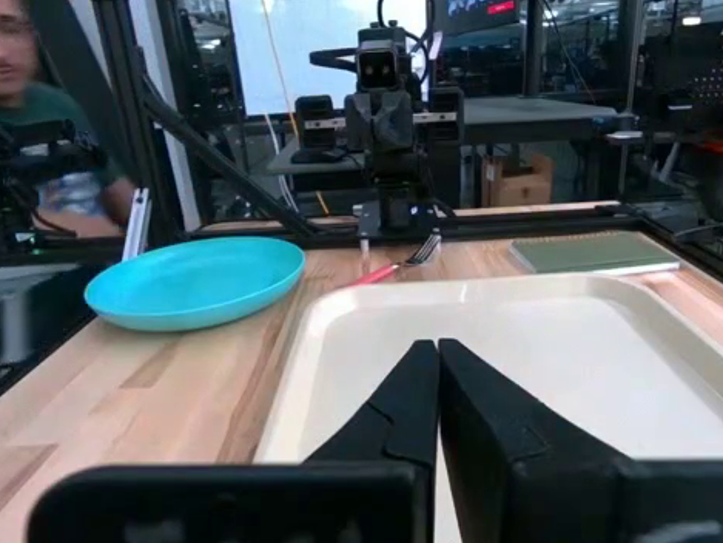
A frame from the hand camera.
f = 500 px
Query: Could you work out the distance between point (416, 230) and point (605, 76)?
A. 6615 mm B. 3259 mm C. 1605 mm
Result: B
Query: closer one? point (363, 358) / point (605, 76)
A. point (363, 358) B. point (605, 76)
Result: A
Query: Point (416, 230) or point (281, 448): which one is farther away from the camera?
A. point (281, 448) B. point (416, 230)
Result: B
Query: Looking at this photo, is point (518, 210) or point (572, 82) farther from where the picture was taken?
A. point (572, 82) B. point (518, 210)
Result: A
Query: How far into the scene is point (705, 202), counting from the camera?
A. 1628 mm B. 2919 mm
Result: B
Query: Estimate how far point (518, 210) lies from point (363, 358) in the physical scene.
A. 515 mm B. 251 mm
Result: A
